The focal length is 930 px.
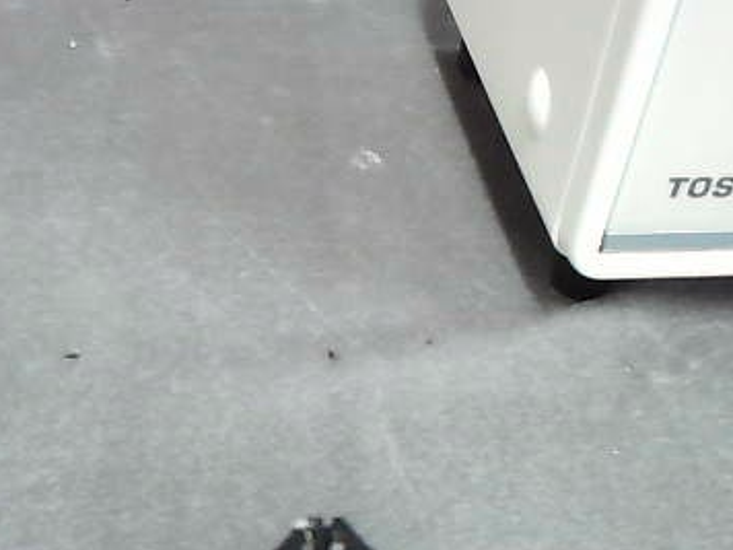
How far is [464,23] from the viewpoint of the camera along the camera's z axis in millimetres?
365

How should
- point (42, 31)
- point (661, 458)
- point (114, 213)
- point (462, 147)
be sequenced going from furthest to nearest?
point (42, 31)
point (462, 147)
point (114, 213)
point (661, 458)

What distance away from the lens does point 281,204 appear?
0.32m

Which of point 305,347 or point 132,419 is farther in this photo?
point 305,347

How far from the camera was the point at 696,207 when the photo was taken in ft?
0.82

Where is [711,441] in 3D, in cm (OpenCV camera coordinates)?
(9.2, 4.5, 25.1)

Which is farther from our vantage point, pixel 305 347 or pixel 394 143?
pixel 394 143

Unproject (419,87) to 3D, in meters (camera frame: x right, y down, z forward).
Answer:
(0.021, -0.077, 0.396)

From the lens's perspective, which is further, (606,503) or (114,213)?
(114,213)

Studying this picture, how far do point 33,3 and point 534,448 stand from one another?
0.32m

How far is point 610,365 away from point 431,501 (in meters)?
0.08

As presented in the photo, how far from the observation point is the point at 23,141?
1.115ft

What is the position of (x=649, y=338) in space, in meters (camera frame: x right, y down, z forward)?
(0.084, 0.019, 0.282)

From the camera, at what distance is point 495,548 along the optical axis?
0.22 metres

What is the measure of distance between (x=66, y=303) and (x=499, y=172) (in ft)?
0.54

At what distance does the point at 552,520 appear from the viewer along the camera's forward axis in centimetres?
22.6

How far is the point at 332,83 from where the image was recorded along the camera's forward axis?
1.293ft

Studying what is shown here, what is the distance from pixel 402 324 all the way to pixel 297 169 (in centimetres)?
8.9

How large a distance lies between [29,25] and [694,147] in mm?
296

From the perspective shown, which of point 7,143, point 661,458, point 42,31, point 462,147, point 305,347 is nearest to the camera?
point 661,458

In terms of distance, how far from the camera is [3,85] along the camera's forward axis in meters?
0.37

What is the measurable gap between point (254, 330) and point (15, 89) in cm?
16.8

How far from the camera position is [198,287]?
28.4 cm
